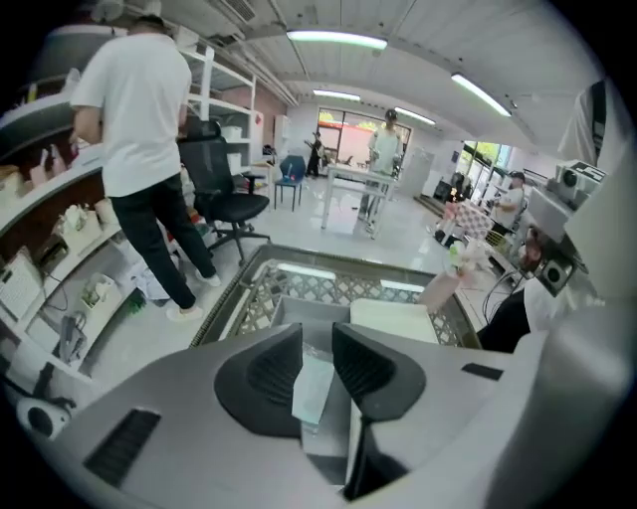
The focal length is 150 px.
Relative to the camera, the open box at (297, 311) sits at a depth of 27 centimetres.
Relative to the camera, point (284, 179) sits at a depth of 227 centimetres.
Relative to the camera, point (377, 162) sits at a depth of 190 centimetres.
